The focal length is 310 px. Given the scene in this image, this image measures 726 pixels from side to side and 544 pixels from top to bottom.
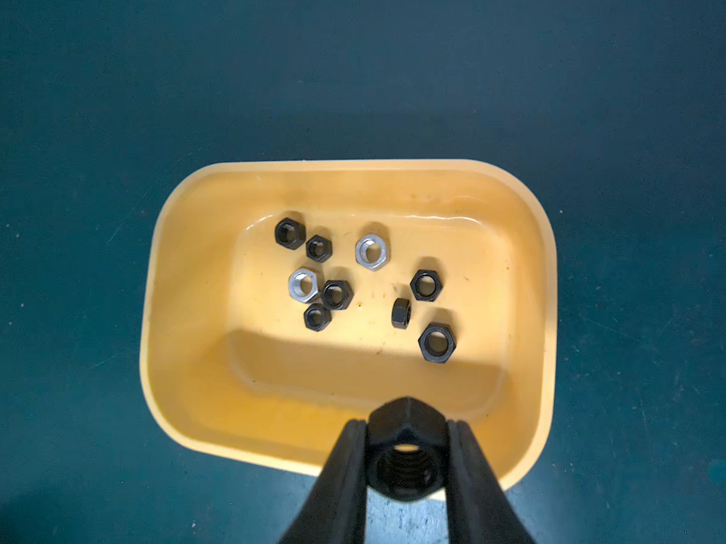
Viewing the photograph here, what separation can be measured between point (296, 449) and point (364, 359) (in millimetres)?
72

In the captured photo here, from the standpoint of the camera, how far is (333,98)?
26.7 cm

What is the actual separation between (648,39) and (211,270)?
361 mm

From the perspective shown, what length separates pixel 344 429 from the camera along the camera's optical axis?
0.291ft

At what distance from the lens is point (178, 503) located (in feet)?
0.930

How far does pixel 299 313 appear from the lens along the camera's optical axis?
25.6cm

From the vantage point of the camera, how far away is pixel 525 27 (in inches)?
8.65

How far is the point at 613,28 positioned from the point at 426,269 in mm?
212

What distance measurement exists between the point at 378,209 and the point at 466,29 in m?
0.153

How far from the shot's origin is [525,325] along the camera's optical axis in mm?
181

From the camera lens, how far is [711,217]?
0.174m

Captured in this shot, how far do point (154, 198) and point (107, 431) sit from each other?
20.1 cm

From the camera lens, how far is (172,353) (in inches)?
9.24

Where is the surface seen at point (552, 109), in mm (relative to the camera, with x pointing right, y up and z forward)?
(140, 112, 210)

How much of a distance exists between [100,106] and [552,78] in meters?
0.430

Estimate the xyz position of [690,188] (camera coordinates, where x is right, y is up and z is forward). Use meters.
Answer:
(0.218, 0.051, 0.179)

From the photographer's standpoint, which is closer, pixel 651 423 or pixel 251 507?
pixel 651 423

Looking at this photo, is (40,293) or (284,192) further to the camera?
(40,293)

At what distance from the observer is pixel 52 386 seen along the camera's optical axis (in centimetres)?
33.5

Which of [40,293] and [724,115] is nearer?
[724,115]

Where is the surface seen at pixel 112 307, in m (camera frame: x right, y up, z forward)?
(-0.232, -0.031, 0.321)

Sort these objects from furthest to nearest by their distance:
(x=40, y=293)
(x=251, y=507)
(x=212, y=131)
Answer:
(x=40, y=293)
(x=212, y=131)
(x=251, y=507)

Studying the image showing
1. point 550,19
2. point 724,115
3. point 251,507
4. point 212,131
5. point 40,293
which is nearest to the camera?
point 724,115
